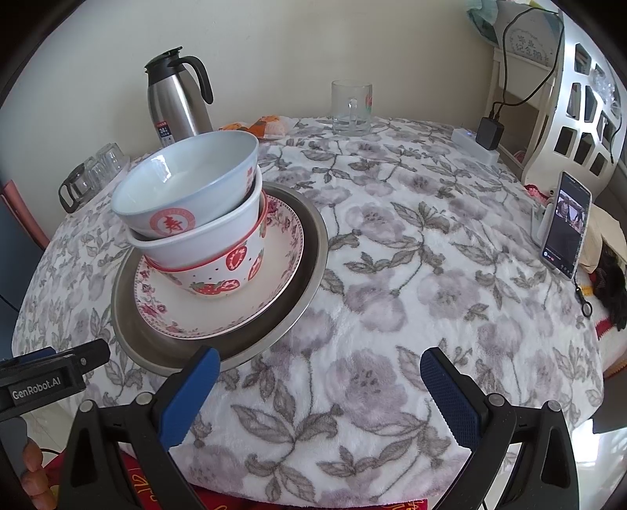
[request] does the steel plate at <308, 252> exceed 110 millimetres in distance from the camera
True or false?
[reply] true
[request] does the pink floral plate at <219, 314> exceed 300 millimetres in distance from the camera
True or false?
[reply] false
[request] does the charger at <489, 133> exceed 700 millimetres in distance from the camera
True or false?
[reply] false
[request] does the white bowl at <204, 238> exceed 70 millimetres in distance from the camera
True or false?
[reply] true
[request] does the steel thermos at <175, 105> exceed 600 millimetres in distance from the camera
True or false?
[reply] false
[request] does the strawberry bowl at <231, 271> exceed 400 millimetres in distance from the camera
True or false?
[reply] false
